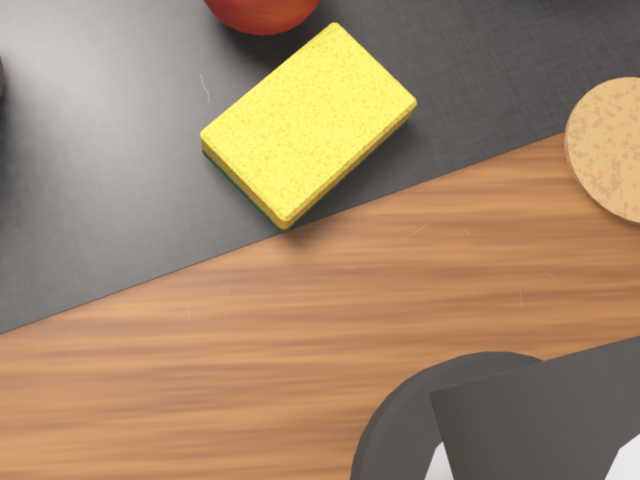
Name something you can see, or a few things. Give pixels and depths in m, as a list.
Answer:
- sponge (307,126): 0.374 m

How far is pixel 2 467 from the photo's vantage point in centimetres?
34.3

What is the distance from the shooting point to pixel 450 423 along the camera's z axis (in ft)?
0.717

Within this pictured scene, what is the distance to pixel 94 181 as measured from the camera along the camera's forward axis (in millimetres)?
380

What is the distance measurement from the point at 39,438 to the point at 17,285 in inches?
2.84

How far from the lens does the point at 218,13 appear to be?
0.379 m

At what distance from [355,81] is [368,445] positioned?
0.176 metres

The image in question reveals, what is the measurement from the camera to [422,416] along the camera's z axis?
33.6 centimetres

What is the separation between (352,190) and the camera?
394 millimetres

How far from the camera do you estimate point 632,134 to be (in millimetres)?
417

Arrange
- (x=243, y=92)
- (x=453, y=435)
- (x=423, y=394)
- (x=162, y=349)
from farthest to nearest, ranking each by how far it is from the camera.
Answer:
(x=243, y=92), (x=162, y=349), (x=423, y=394), (x=453, y=435)

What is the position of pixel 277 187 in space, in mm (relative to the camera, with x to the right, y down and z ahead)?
(-20, -25, 364)

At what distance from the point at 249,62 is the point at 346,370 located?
6.66 inches

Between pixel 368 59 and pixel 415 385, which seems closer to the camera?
pixel 415 385

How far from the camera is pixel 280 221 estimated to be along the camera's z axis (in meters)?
0.366

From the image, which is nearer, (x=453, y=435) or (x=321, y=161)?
(x=453, y=435)

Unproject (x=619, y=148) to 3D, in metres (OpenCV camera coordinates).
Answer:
(0.162, -0.050, 0.414)

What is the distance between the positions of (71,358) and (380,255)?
15.8 cm
